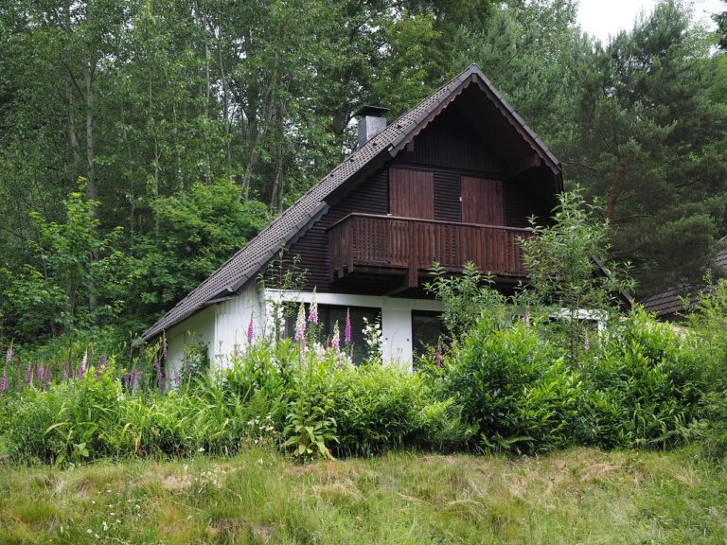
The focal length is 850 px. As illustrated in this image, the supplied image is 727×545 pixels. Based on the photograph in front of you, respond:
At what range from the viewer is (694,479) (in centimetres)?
846

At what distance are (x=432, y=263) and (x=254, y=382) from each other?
7.72m

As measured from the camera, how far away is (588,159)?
995 inches

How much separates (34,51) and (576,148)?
691 inches

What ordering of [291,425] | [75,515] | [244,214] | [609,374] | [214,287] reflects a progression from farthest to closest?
[244,214]
[214,287]
[609,374]
[291,425]
[75,515]

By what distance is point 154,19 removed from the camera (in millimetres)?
26453

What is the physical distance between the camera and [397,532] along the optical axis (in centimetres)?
693

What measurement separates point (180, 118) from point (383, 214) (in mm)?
13137

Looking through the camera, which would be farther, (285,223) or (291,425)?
(285,223)

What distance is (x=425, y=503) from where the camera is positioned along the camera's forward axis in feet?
24.9

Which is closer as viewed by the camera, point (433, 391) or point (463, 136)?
point (433, 391)

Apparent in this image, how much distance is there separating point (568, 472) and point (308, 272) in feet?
29.6

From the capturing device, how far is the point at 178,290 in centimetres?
2408

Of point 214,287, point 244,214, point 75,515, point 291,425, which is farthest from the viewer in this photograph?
point 244,214

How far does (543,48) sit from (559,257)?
91.9 feet

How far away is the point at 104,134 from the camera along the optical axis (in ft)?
95.6

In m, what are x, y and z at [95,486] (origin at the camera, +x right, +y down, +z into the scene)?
(-2.26, 1.81, 7.18)

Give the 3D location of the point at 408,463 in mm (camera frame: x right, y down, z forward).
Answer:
(441, 1870, 8352)

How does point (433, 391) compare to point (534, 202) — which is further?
point (534, 202)

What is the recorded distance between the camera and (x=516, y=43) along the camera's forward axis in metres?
30.4

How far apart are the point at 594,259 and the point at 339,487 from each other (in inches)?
391

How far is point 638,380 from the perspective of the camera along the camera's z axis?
10047 millimetres

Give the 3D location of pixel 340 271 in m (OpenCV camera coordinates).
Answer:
(-0.45, -0.03, 16.59)
